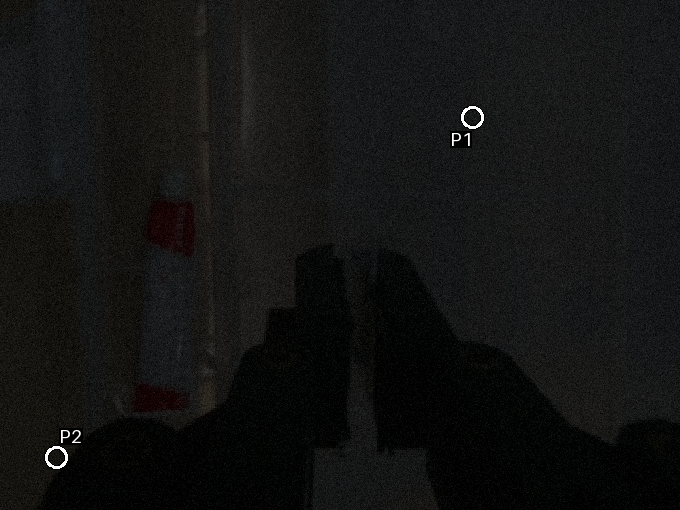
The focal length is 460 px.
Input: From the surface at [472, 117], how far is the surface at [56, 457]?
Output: approx. 25.2 cm
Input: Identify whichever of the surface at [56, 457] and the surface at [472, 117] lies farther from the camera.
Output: the surface at [56, 457]
